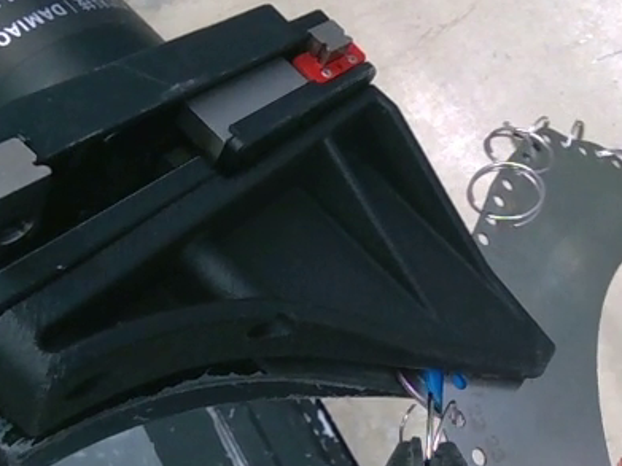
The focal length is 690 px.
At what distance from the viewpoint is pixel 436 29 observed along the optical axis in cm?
45.3

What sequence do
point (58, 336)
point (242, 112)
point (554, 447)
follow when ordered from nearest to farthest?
point (58, 336) → point (242, 112) → point (554, 447)

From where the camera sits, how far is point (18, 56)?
0.428 ft

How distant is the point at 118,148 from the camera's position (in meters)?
0.120

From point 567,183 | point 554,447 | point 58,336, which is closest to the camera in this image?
point 58,336

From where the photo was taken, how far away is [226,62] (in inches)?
5.29

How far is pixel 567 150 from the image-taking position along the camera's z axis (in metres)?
0.407

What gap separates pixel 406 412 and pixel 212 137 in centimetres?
31.9

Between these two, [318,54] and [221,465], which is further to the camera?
[221,465]

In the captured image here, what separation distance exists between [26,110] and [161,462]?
39.2 cm

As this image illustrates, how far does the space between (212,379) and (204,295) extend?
0.024m

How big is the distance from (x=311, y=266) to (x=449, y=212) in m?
0.041

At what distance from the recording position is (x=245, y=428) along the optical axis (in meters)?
0.446

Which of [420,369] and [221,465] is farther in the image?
[221,465]

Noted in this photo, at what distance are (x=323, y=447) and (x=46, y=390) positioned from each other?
13.65 inches

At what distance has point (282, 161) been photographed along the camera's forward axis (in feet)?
0.456

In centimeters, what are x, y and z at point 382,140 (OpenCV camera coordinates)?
(1.7, -2.1, 16.4)

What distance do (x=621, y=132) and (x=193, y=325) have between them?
0.356 meters

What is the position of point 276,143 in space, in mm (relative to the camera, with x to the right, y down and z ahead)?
(-6, -17, 139)

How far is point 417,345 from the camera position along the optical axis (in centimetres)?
14.6

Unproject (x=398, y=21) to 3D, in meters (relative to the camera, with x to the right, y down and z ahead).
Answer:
(0.059, -0.138, 0.464)

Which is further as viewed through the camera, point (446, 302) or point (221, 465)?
point (221, 465)

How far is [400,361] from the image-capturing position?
14.7cm
